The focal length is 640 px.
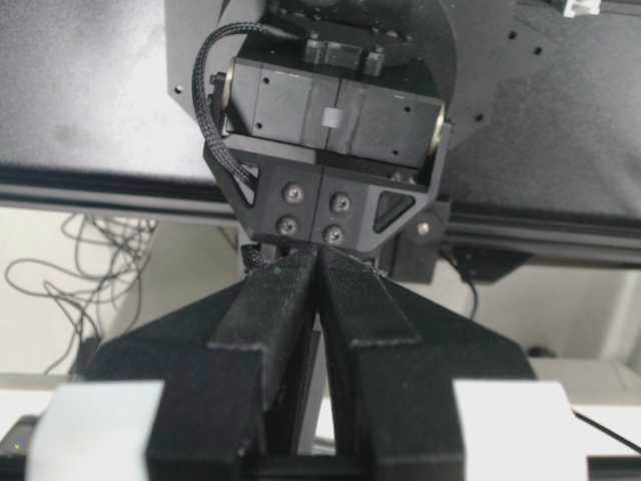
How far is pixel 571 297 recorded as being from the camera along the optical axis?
1.633ft

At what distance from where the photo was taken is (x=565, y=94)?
1.366 feet

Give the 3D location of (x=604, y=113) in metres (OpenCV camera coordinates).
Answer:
(0.196, -0.082, 0.423)

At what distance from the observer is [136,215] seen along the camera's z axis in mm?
463

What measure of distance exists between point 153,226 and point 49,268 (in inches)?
3.77

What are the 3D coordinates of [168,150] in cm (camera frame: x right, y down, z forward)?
(-9.8, -6.0, 44.3)

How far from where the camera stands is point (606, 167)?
44.3cm

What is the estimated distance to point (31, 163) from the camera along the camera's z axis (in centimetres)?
45.0

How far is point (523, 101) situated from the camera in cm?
41.9

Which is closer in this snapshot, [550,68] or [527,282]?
[550,68]

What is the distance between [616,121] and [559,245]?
9.7cm

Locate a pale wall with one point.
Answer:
[130,272]

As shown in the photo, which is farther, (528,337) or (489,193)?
(528,337)

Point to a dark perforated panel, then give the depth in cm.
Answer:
(90, 90), 42.3 cm

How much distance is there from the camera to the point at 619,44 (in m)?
0.40

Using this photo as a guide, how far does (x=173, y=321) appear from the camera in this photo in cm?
9.2

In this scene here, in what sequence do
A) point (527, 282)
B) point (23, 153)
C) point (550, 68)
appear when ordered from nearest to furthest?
point (550, 68) → point (23, 153) → point (527, 282)

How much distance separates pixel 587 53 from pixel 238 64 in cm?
27.2

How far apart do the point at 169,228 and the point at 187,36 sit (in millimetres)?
146
